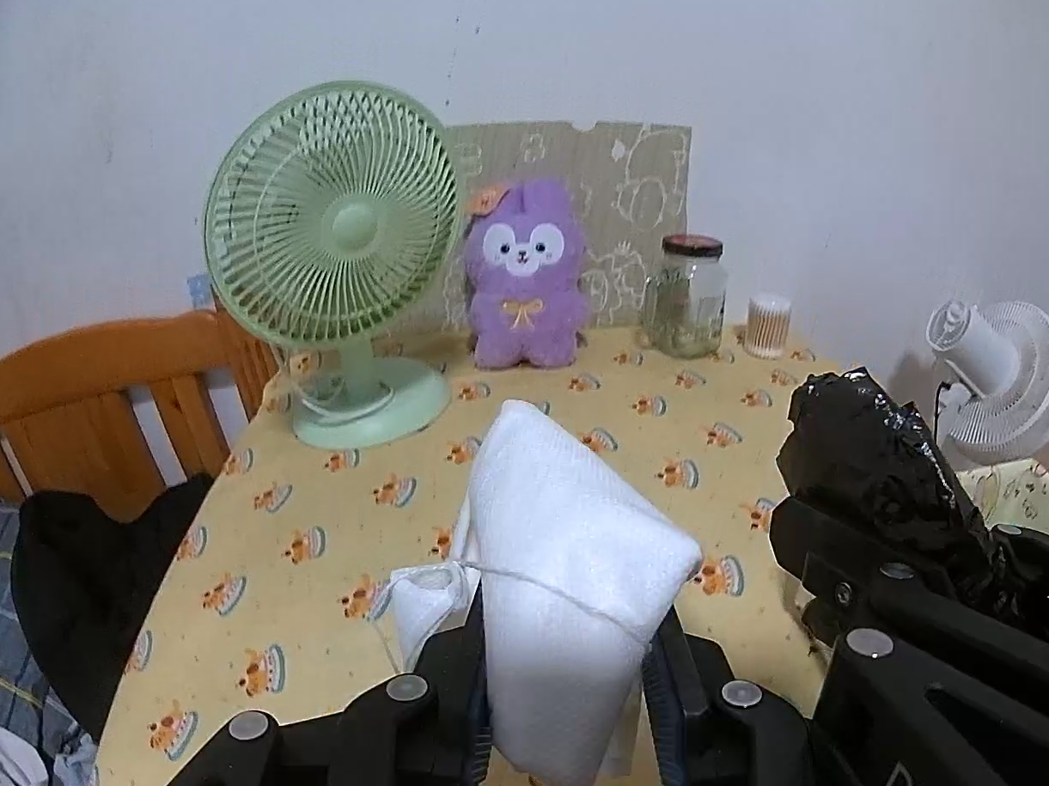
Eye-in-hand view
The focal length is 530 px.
### From the camera's view, does the green desk fan sit to the right or to the left of the purple plush toy?
Left

### The purple plush toy stays put while the green desk fan is moved to it. Is that move closer to the camera or farther from the camera?
Farther

### Based on the photo, is the purple plush toy too wide to grip with fingers that open to 5cm?
Yes

